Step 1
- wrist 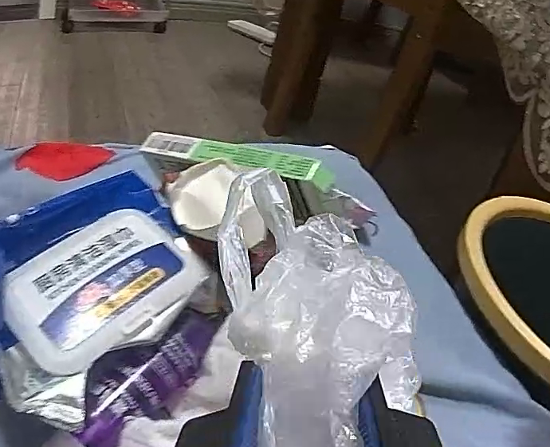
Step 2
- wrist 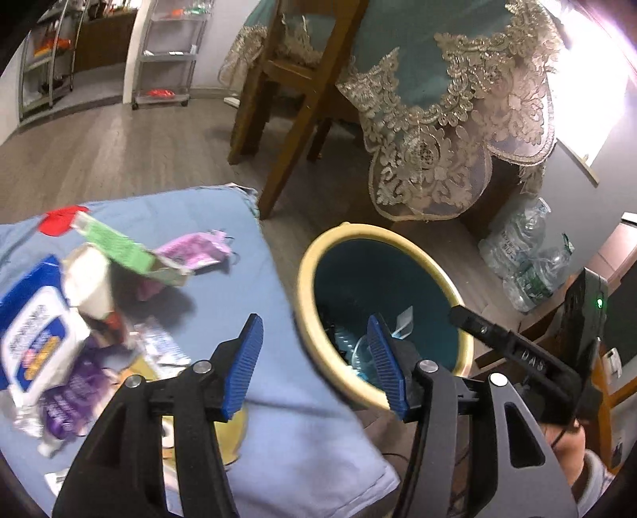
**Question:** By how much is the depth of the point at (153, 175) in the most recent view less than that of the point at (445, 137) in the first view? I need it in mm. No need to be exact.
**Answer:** 627 millimeters

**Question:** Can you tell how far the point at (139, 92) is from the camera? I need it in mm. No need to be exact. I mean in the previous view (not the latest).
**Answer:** around 1086 millimeters

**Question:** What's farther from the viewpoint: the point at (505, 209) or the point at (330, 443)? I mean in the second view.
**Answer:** the point at (505, 209)

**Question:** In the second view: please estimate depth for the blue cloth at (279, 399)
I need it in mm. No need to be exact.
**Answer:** around 183 millimeters

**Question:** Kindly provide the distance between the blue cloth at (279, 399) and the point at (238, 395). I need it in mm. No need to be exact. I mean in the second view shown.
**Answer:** around 131 millimeters

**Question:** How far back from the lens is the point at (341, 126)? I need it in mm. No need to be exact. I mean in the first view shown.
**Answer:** around 1148 millimeters

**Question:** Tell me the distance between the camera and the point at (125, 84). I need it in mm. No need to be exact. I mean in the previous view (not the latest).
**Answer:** around 1108 millimeters

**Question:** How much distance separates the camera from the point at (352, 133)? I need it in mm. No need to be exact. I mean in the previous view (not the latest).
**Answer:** around 1128 millimeters

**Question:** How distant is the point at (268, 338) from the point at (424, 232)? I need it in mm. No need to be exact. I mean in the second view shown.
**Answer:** around 961 millimeters

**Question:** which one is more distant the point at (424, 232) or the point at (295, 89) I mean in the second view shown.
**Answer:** the point at (424, 232)

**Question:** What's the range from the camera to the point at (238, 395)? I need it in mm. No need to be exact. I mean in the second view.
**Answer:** around 73 millimeters

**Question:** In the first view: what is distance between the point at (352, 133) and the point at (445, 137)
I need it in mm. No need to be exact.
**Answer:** around 308 millimeters

